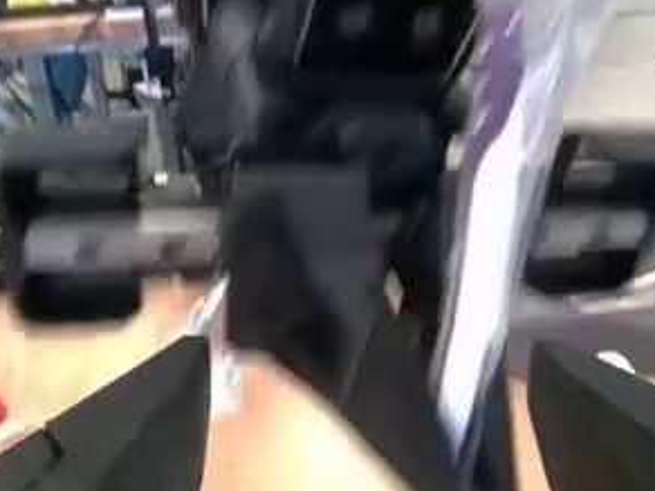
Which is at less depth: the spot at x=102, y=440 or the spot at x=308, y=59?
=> The spot at x=102, y=440
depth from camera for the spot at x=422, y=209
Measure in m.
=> 0.190 metres
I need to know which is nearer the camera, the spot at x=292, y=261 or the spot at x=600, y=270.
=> The spot at x=292, y=261
